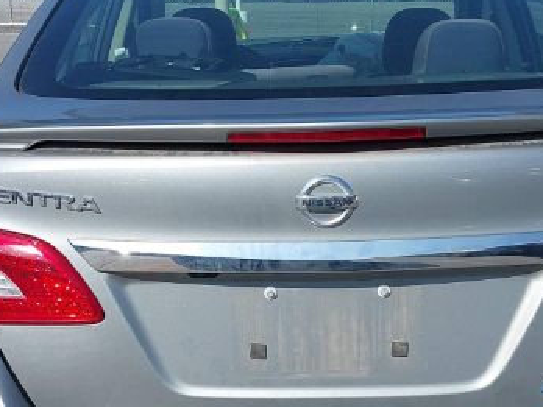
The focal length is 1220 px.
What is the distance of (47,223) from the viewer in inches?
92.5

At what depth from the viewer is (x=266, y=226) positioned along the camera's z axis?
2297 millimetres

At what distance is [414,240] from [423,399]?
0.32m

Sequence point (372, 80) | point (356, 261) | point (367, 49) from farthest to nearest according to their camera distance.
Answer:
point (367, 49) → point (372, 80) → point (356, 261)

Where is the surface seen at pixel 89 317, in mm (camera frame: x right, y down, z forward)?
(-351, 220, 2351)

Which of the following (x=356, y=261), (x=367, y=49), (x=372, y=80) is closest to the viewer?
(x=356, y=261)

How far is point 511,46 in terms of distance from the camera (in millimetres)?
3233

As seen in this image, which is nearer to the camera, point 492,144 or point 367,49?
point 492,144

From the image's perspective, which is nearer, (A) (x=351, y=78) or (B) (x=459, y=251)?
(B) (x=459, y=251)

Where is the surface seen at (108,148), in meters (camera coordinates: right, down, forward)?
(-0.31, -0.10, 2.37)

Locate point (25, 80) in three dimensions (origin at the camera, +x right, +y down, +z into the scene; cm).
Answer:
(-59, -29, 294)

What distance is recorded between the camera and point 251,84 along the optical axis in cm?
280

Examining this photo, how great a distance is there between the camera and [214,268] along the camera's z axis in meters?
2.31

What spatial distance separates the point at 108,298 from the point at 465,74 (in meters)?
1.05

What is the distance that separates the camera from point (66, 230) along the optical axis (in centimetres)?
234

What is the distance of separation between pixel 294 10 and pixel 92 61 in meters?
0.95

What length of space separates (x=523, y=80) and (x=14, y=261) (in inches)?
47.0

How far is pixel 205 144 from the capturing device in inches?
92.9

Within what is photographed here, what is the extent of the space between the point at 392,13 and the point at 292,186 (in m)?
1.42

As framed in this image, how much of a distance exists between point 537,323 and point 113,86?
1135 mm

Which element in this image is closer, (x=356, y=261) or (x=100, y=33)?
(x=356, y=261)

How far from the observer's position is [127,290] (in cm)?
235

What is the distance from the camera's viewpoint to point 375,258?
2.28 metres
